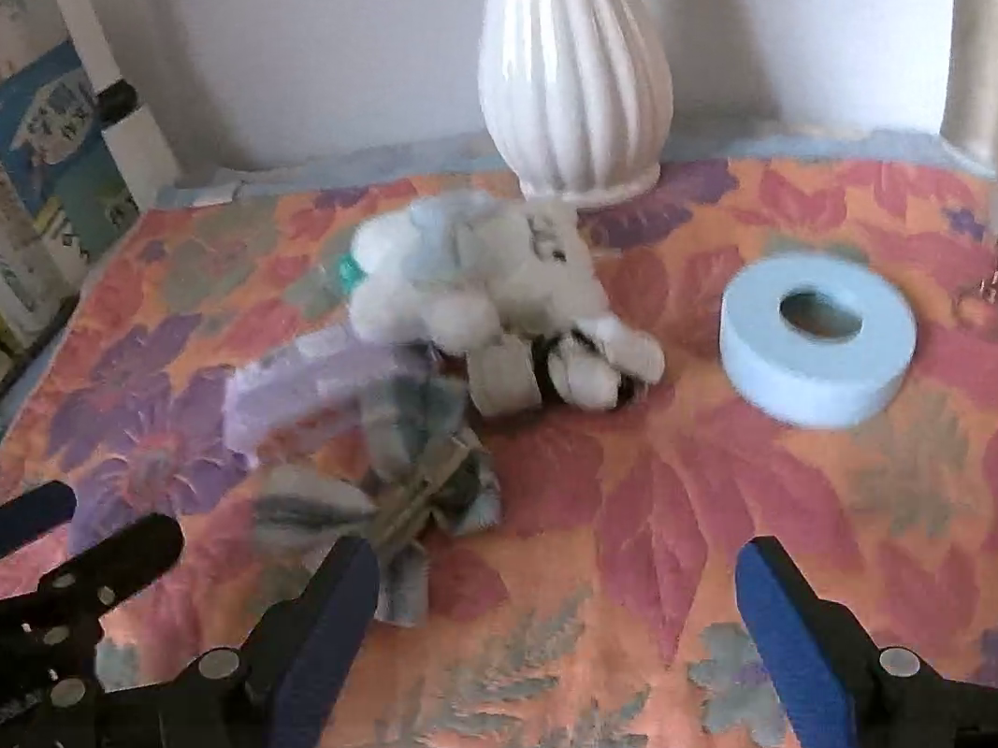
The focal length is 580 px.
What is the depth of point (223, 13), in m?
0.314
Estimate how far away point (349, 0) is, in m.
0.308
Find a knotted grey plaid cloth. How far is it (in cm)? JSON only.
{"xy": [304, 509], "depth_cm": 15.6}
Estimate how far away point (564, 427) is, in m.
0.185
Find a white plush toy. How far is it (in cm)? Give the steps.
Pixel: (481, 277)
Edges: (349, 310), (606, 296)
Apparent size = sqrt((606 - 349)^2 + (310 - 296)^2) = 257 px
Actual size: about 9.1 cm
Distance = focal length * actual size / apparent size = 580 * 9.1 / 257 = 20.5 cm
